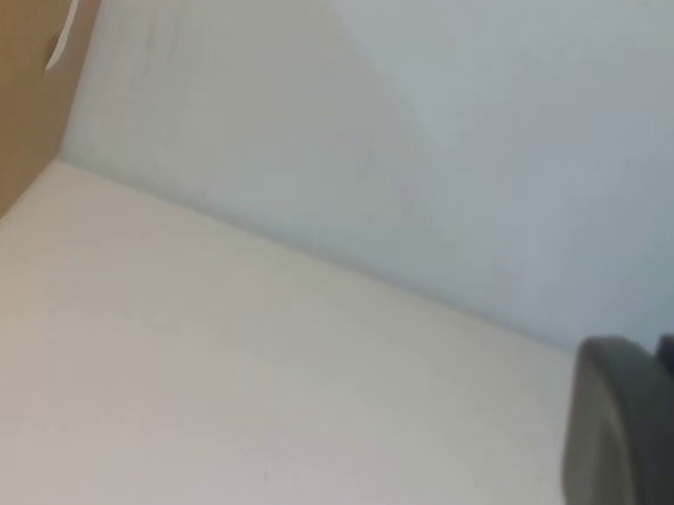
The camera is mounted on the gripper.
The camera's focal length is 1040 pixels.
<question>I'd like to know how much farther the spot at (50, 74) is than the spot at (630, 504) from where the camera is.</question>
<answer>571 millimeters</answer>
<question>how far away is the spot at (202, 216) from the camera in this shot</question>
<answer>812 millimeters</answer>
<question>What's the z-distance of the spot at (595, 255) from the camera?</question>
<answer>814 millimeters</answer>
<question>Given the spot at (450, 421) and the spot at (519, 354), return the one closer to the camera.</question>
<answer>the spot at (450, 421)</answer>
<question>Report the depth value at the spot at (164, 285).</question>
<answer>710 millimeters</answer>
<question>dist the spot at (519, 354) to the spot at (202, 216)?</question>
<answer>267 millimeters</answer>
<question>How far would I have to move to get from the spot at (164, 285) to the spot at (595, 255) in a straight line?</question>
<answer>331 millimeters</answer>
